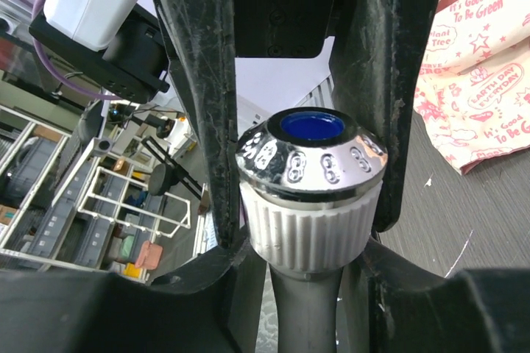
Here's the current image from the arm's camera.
Is 30in of forward travel enough to carry the fingertips beyond the point where they line up with the pink-patterned cloth at (523, 55)? Reply YES or NO. -> YES
So in this frame, is the pink-patterned cloth at (523, 55) off to the left or the right of the gripper? -> right
